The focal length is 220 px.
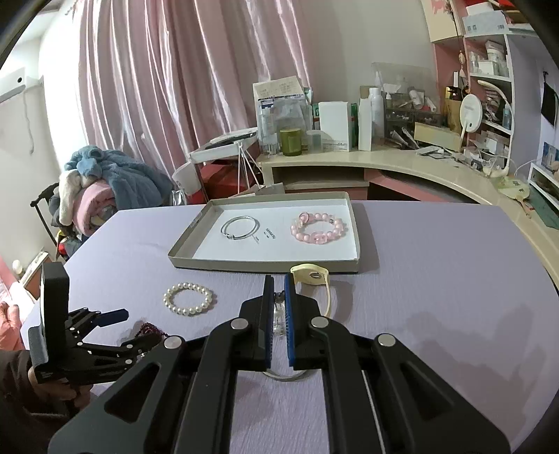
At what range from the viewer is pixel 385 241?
0.314m

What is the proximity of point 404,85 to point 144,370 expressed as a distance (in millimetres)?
1173

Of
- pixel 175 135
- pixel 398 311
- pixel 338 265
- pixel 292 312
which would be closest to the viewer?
pixel 292 312

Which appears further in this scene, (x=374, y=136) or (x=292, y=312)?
(x=374, y=136)

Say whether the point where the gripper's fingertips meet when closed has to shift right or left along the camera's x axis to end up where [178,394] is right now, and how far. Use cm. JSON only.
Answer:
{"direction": "left", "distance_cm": 3.3}

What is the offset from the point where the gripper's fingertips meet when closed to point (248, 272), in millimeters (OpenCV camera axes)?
(-46, 29, 181)

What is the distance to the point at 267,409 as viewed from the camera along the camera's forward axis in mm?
149

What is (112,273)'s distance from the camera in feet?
1.137

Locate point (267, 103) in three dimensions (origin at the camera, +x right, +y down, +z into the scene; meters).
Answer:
(-0.047, -0.493, 0.756)

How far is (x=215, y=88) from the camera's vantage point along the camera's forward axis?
35.40 inches

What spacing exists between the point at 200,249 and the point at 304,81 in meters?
0.878

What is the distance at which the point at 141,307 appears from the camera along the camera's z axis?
0.887ft

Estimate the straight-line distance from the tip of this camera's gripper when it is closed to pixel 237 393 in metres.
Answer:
0.142

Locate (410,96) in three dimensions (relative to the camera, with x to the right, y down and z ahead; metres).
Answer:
(0.609, -0.606, 0.722)

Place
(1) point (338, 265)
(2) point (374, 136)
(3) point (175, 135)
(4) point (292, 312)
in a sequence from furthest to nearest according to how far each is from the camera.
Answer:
(3) point (175, 135) → (2) point (374, 136) → (1) point (338, 265) → (4) point (292, 312)

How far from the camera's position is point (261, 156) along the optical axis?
0.778m

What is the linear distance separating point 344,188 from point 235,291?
606 mm

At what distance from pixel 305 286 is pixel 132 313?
0.270 m

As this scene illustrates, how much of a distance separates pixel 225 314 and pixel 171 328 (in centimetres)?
8.0

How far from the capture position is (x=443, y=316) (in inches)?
7.37

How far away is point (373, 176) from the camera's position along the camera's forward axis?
0.688m

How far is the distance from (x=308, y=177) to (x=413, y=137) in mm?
498

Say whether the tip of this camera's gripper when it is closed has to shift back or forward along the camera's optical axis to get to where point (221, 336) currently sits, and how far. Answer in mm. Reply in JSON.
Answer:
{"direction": "back", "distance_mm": 60}

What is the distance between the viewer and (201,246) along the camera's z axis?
1.229 feet

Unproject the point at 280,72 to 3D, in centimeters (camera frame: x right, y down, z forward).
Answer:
(0.9, -76.2, 86.4)

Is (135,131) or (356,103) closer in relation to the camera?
(356,103)

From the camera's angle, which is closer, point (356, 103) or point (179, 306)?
point (179, 306)
